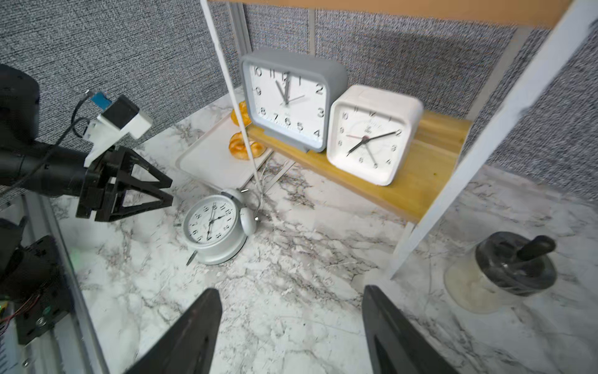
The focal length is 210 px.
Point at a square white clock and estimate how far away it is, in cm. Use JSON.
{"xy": [374, 116], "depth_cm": 21.7}
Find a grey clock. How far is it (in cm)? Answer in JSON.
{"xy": [293, 84], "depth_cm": 26.3}
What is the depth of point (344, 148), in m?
0.27
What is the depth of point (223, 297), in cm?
34.6
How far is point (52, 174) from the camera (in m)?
0.25
